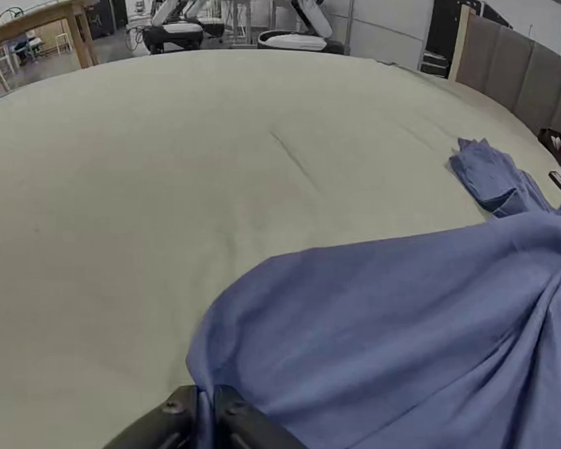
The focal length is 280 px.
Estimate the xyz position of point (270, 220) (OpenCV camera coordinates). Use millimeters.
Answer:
(-7, -3, 190)

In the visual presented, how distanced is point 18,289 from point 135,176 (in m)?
0.131

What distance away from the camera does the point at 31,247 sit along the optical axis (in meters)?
0.143

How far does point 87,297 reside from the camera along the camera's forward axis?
0.125 meters

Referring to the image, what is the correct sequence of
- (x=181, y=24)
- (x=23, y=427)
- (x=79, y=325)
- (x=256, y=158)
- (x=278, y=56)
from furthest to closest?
(x=181, y=24)
(x=278, y=56)
(x=256, y=158)
(x=79, y=325)
(x=23, y=427)

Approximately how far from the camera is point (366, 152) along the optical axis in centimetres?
29.2

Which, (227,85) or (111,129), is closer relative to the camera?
(111,129)

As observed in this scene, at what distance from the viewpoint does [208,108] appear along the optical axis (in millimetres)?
335

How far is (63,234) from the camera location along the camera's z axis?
156mm

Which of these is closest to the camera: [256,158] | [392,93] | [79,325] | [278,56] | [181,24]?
[79,325]

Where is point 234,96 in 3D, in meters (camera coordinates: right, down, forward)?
(-0.056, -0.185, 0.379)

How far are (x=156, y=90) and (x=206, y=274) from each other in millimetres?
381

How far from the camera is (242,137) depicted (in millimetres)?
278

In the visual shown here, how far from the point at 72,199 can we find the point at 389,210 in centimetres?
25.3

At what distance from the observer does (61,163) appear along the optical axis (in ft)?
0.734

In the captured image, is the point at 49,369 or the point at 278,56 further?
the point at 278,56

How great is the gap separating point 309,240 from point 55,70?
5.029 meters

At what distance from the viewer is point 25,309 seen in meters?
0.110

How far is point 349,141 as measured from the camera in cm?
30.5

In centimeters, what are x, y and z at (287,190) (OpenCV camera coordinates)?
(0.6, -2.6, 21.8)

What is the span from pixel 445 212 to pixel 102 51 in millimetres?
5570

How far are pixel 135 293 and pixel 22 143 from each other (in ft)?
1.082

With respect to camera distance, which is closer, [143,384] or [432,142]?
[143,384]
